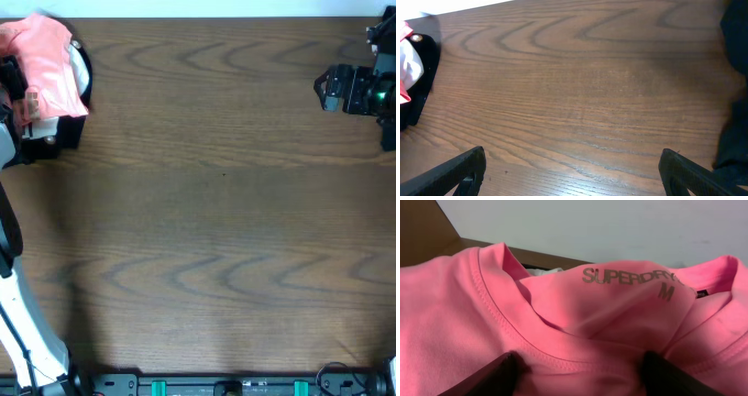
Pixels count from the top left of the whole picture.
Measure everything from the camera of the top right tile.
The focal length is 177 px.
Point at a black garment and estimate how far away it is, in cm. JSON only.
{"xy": [427, 70], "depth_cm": 43.5}
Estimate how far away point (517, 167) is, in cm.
31.3
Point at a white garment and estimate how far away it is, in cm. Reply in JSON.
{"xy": [408, 62], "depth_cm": 39.9}
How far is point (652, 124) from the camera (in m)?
0.25
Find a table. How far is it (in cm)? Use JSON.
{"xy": [579, 81], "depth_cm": 30.8}
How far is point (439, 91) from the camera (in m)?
0.43
